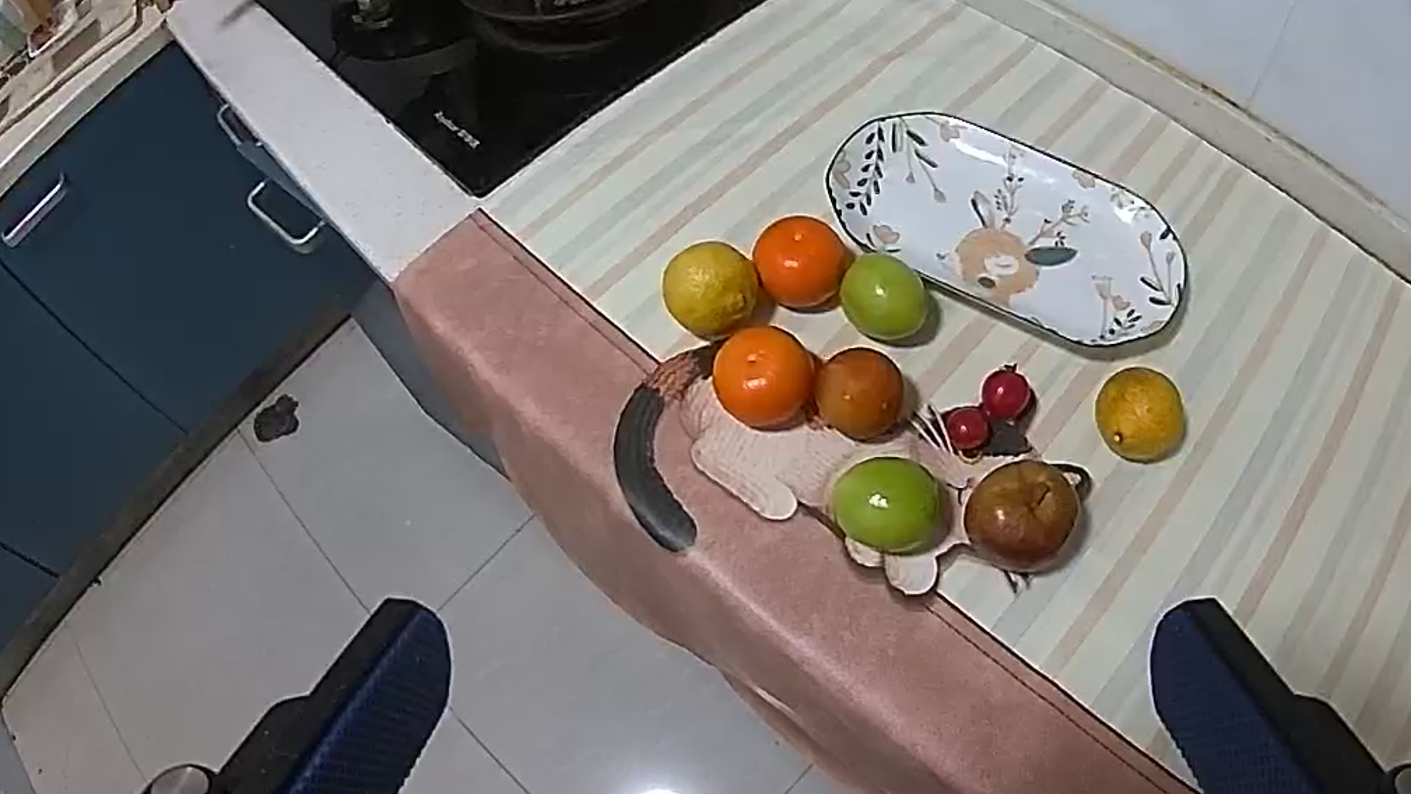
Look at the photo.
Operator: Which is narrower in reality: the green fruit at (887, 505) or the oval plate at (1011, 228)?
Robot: green fruit
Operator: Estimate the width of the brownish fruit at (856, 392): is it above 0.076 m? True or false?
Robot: false
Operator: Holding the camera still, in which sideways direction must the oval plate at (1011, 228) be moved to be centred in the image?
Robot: left
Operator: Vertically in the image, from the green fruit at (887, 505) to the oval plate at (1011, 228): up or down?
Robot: up
